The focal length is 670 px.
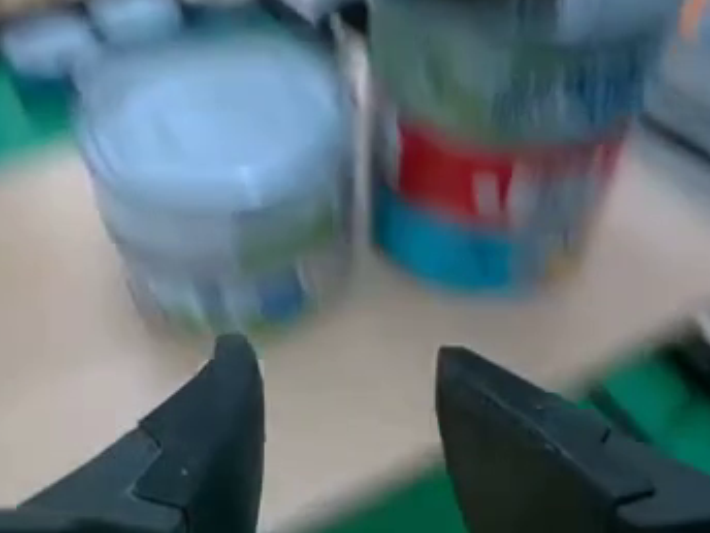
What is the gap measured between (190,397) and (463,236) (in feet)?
0.486

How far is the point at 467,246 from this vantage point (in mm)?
220

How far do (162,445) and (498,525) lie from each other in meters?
0.042

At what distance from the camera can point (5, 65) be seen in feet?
1.988

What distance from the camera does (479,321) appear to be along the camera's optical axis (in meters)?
0.229

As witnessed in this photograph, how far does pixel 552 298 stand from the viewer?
0.236m

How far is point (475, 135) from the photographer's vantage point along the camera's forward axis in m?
0.188

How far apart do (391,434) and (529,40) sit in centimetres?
11.4

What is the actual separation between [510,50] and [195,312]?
0.393 ft

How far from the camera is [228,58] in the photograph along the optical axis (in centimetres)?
21.8

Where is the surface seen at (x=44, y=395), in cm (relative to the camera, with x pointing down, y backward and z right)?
(4.1, -20.4, -9.9)

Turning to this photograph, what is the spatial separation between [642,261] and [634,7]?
0.112m

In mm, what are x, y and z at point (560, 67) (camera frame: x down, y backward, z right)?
(-49, -169, 50)

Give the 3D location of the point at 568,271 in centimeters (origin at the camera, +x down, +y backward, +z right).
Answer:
(0.2, -23.8, 7.2)

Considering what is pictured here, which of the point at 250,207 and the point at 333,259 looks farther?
the point at 333,259

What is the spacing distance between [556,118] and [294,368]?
107 millimetres

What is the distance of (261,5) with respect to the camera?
0.640 m

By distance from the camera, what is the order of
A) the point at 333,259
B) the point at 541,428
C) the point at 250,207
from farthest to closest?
the point at 333,259, the point at 250,207, the point at 541,428

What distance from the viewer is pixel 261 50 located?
225mm

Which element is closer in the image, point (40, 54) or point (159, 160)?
point (159, 160)

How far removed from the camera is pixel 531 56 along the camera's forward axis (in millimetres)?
168

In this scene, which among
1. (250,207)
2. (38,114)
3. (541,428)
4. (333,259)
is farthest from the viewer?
(38,114)
